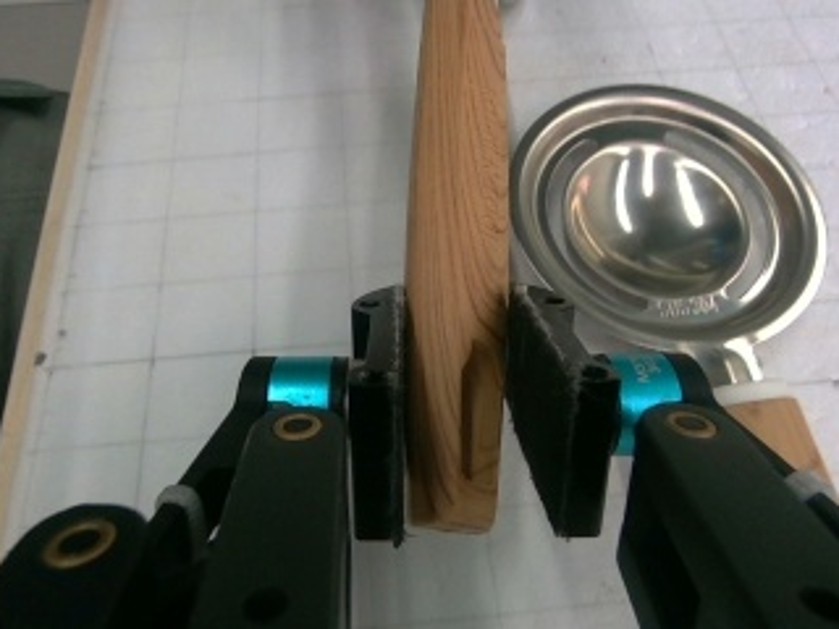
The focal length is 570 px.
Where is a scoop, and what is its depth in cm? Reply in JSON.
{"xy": [667, 218], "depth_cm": 13.5}
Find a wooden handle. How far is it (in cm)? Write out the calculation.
Location: (457, 279)
Edges: (407, 266), (507, 266)
Size in pixels = 507 − 407 = 100 px
True size ≈ 1.6 cm
Distance from the camera = focal length × true size / size in pixels = 570 × 1.6 / 100 = 9.1 cm
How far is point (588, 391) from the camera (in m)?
0.07
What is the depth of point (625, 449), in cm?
7.2
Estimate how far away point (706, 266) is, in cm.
12.8
